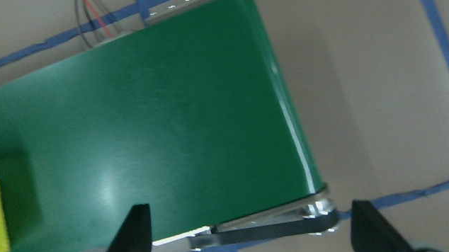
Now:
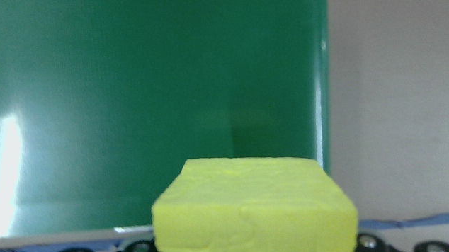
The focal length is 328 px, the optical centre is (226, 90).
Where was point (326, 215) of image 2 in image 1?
moved
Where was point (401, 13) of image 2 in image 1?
[352, 1]
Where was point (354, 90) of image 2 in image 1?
[331, 80]
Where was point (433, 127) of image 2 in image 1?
[420, 93]
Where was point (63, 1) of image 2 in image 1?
[66, 78]
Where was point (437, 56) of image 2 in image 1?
[400, 27]
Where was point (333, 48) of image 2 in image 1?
[299, 49]
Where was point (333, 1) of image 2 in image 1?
[288, 10]
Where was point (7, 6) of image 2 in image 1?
[32, 92]
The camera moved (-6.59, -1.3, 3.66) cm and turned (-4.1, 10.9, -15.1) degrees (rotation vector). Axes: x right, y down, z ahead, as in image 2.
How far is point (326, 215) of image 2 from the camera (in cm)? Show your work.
Same point in image 1: it moved, so can't triangulate
Depth ≈ 10.0 cm
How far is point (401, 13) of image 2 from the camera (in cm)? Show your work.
Same point in image 1: (352, 1)
Lens distortion: small
Without the rotation = (352, 1) rotated by (4.1, -10.9, 15.1) degrees = (307, 8)
Shift in x = 307 - 401 = -94 px
Pixels from centre = 307 - 226 = 81 px
Depth = (focal length × move right - pixels from centre × move ahead) / shift = (328 × (-6.59) - 81 × 3.66) / (-94) = (-2161.52 - 296.46) / (-94) = -2457.98 / (-94) = 26.1 cm
